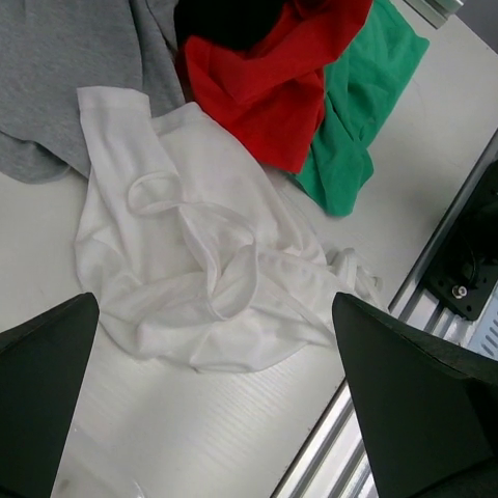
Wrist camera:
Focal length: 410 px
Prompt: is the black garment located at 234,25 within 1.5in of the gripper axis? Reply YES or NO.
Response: YES.

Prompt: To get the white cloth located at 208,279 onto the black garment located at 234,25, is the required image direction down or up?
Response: up

